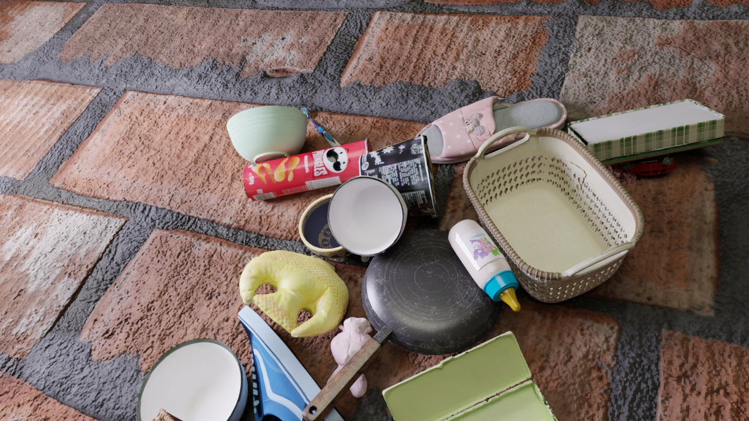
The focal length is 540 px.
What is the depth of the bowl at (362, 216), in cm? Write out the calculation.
Edge pixels: (327, 216), (407, 216)
Real size parallel to the image plane ≈ 11.8 cm
Size in the image = 407 - 327 = 80 px
Distance = focal length × real size / size in the image = 540 × 11.8 / 80 = 79.7 cm
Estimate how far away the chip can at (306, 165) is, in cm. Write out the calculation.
Edge pixels: (242, 179), (370, 150)
Real size parallel to the image plane ≈ 23.6 cm
Size in the image = √((370 - 242)² + (179 - 150)²) = 131 px
Distance = focal length × real size / size in the image = 540 × 23.6 / 131 = 97.3 cm
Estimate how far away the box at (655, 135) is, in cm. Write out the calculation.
Edge pixels: (584, 144), (724, 116)
Real size parallel to the image plane ≈ 22.6 cm
Size in the image = √((724 - 584)² + (144 - 116)²) = 143 px
Distance = focal length × real size / size in the image = 540 × 22.6 / 143 = 85.3 cm
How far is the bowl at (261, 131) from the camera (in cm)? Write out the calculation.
Edge pixels: (227, 131), (306, 131)
Real size parallel to the image plane ≈ 14.7 cm
Size in the image = 306 - 227 = 79 px
Distance = focal length × real size / size in the image = 540 × 14.7 / 79 = 100.5 cm
